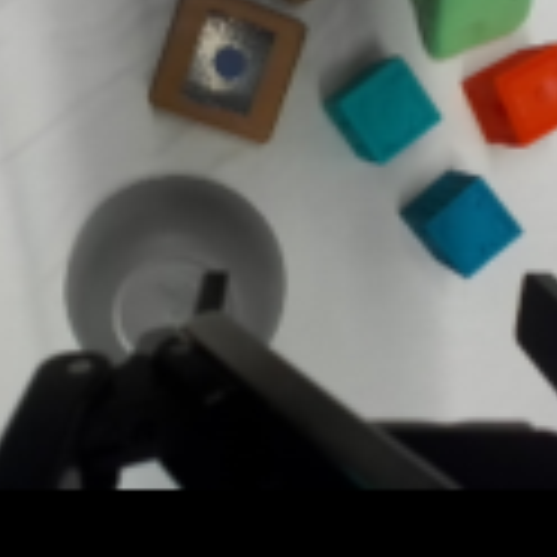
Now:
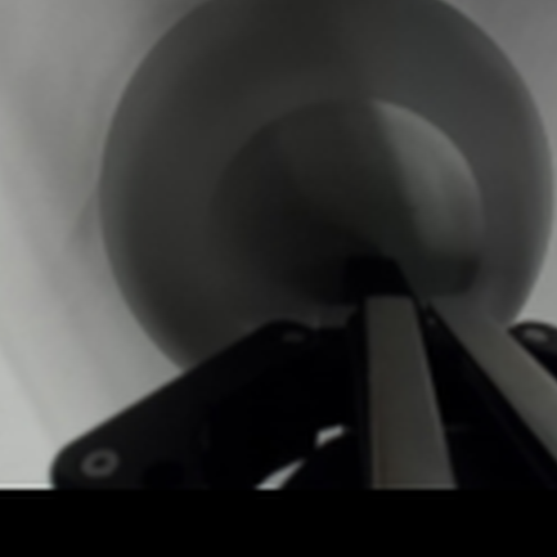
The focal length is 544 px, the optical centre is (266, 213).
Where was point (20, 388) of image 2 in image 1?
out of view
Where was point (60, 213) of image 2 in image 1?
[43, 263]
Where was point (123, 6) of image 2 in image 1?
[104, 173]
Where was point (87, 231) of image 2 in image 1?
[54, 275]
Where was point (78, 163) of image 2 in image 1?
[60, 241]
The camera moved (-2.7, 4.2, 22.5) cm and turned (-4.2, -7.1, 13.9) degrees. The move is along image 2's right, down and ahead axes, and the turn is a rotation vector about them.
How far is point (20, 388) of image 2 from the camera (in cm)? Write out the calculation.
In image 1: out of view, so can't triangulate
Depth: about 23.6 cm
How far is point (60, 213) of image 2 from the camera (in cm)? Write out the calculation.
In image 1: (43, 263)
Lens distortion: small
Corrected for the turn = (43, 263) rotated by (4.2, 7.1, -13.9) degrees = (132, 264)
Parallax in x = 132 - 60 = 72 px
Pixels from centre = 132 - 266 = -134 px
Depth = (focal length * move right - pixels from centre * move ahead) / parallax = (544 * (-2.7) - (-134) * 22.5) / 72 = (-1468.8 - (-3015)) / 72 = 1546.2 / 72 = 21.5 cm
